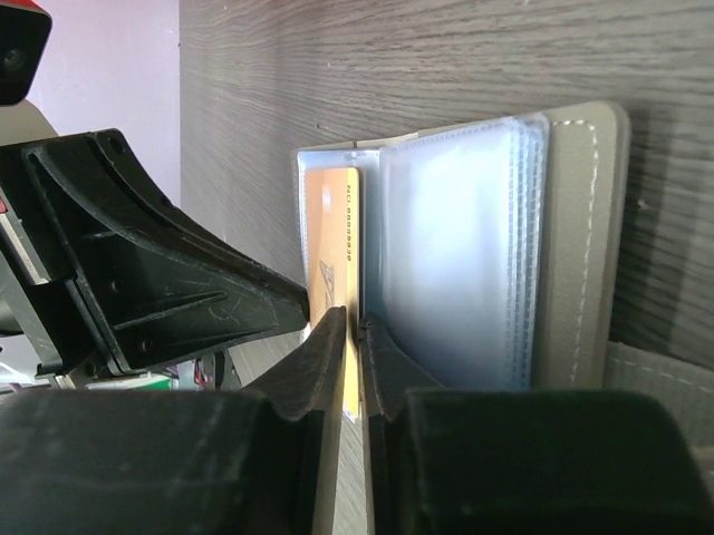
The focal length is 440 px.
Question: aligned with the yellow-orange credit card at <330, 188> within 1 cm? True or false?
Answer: False.

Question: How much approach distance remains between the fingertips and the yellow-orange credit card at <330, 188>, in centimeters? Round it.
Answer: 4 cm.

